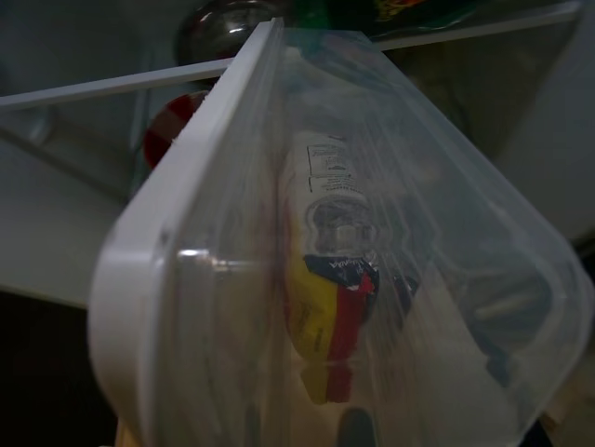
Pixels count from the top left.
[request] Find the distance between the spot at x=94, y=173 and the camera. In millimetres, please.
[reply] 443
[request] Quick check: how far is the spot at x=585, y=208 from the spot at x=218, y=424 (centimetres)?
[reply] 27.7
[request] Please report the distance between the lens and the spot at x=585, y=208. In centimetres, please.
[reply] 24.4
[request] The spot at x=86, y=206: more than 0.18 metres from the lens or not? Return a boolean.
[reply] true
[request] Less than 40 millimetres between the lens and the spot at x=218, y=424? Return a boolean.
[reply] false
